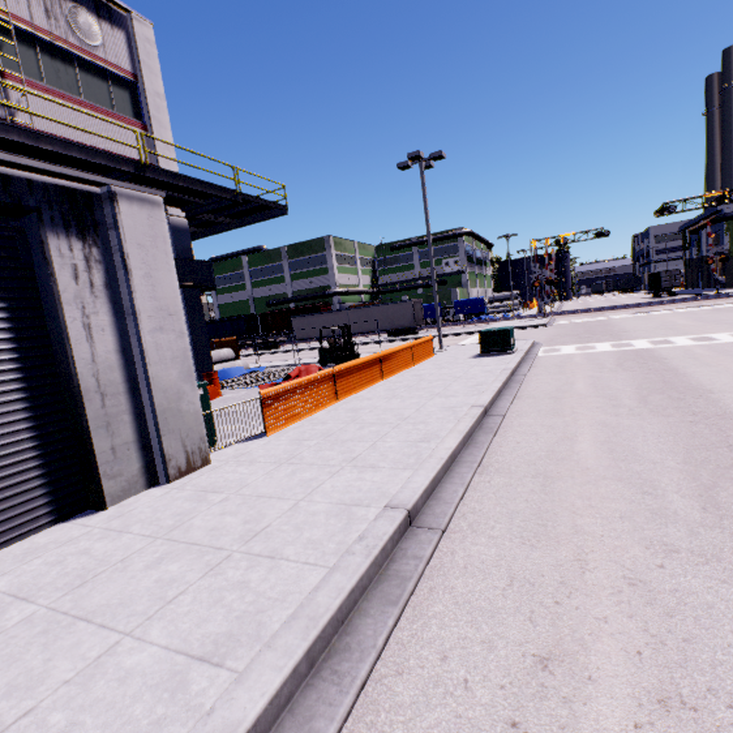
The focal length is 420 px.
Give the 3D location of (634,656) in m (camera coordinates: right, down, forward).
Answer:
(1.90, 2.06, 2.92)

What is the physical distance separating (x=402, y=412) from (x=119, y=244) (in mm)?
6507

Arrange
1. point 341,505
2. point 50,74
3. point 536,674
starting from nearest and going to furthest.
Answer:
point 536,674, point 341,505, point 50,74

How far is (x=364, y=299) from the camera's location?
71.2 m

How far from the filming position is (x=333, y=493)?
5779 mm

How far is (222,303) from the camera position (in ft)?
240

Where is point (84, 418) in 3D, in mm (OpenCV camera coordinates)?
(-4106, 752, 6127)

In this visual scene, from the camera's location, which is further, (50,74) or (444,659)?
(50,74)

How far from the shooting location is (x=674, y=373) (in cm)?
1133

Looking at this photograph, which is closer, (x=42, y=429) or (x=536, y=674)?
(x=536, y=674)

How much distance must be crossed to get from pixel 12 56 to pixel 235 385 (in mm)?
13096

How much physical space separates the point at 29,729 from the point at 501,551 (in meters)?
4.00

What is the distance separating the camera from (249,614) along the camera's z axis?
352 cm

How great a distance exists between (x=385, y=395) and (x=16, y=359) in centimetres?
848

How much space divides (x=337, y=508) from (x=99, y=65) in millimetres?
18334

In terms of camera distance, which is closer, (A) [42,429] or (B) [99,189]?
(A) [42,429]

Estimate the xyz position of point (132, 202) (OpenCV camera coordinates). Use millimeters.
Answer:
(-3793, -2655, 6851)

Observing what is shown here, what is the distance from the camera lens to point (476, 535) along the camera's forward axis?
15.5 ft

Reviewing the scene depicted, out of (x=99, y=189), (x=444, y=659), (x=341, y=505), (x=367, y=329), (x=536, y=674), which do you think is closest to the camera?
(x=536, y=674)

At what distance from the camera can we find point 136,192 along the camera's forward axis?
6.93m

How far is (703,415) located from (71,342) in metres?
10.7

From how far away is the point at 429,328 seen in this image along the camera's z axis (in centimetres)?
4870

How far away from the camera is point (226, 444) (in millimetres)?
8885
